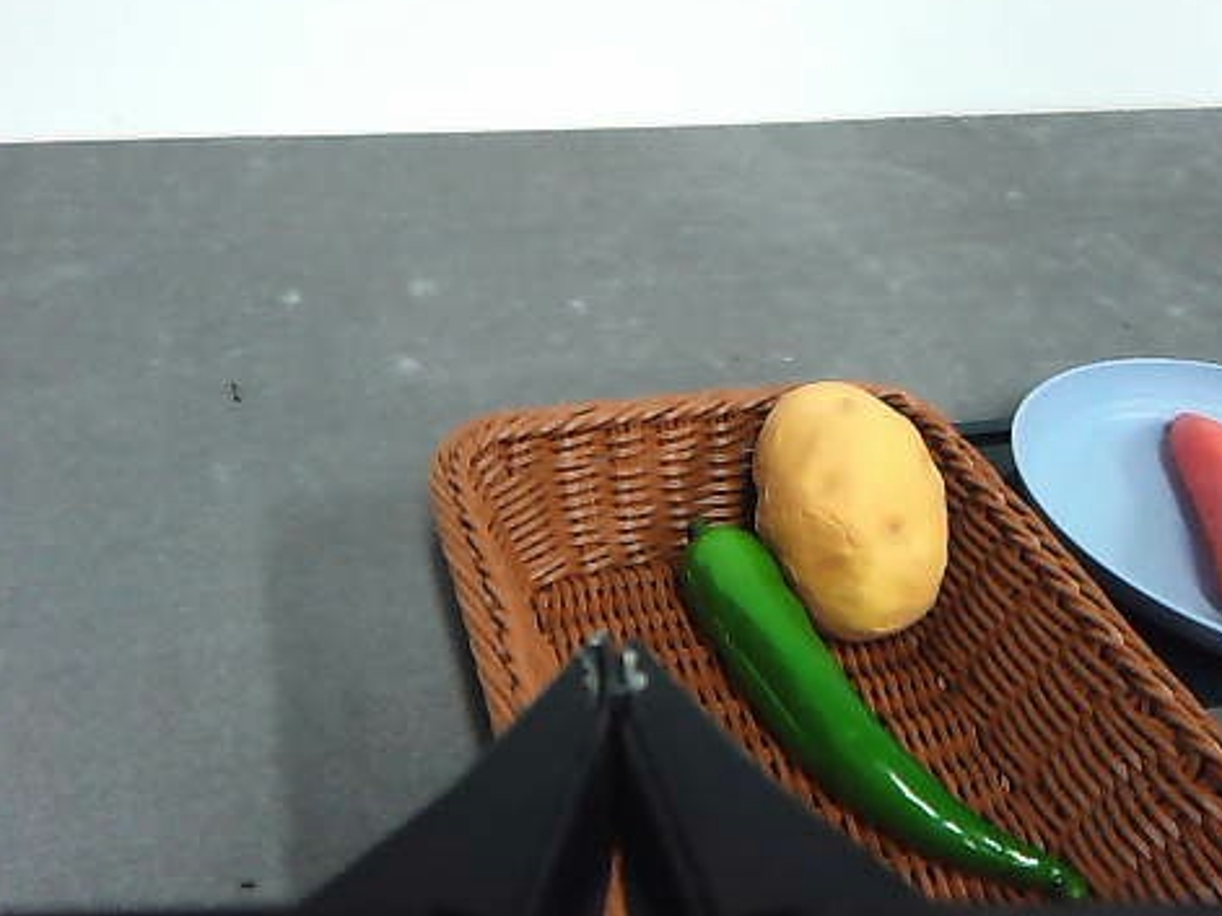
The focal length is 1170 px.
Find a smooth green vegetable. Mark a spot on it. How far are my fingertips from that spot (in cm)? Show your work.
Where the fingertips would meet: at (613, 680), depth ≈ 13.3 cm
Smooth green vegetable: at (745, 608), depth ≈ 37.9 cm
Ahead = object depth - fingertip depth = 37.9 - 13.3 = 24.6 cm
Right of the fingertips ≈ 4.3 cm
Down from the fingertips ≈ 2.7 cm
Straight-line distance = √(ahead² + right² + down²) = √(24.6² + 4.3² + 2.7²) = 25.1 cm
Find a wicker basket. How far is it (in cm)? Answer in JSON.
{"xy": [1023, 688], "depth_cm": 37.2}
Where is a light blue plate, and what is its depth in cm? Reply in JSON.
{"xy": [1088, 439], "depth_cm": 53.7}
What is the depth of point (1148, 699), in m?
0.338
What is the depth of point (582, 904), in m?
0.102
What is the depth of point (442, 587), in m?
0.436
